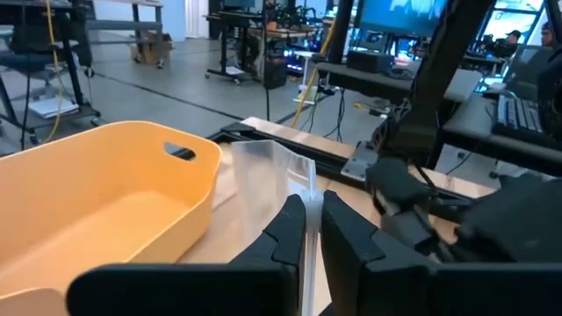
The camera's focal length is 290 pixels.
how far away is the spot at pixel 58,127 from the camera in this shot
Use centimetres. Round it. Approx. 237 cm
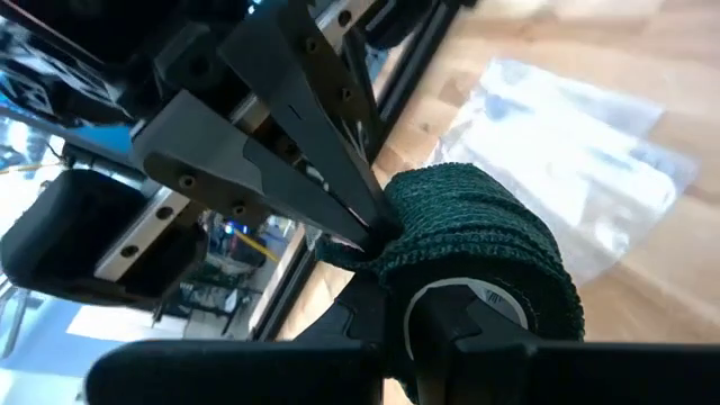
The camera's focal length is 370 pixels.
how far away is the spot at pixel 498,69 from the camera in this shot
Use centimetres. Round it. Approx. 41 cm
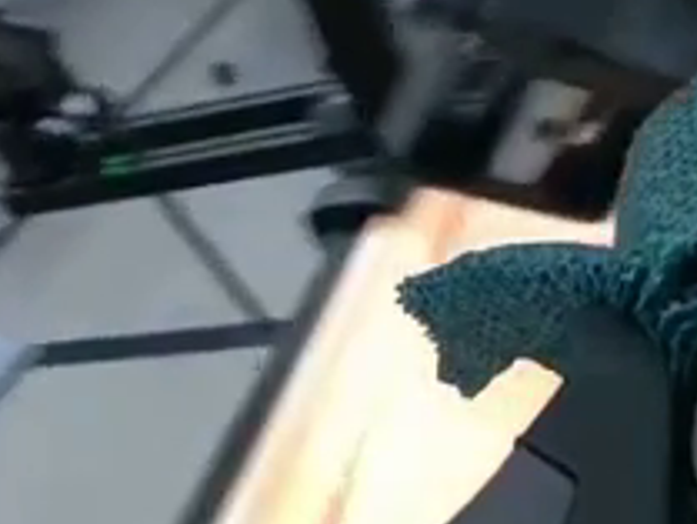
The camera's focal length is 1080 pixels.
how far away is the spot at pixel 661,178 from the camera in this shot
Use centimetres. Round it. Approx. 10 cm
